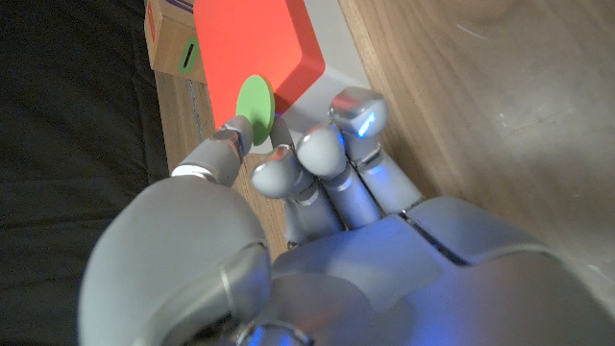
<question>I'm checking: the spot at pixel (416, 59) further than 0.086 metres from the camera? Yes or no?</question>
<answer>yes</answer>
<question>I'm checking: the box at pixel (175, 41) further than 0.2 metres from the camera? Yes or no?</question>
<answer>yes</answer>
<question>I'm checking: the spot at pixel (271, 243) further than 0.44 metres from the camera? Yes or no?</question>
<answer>no</answer>
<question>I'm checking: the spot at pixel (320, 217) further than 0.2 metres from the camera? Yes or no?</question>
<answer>no</answer>
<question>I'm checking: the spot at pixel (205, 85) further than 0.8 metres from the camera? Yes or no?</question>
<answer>no</answer>
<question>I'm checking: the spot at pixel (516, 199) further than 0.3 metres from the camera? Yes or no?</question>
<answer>no</answer>
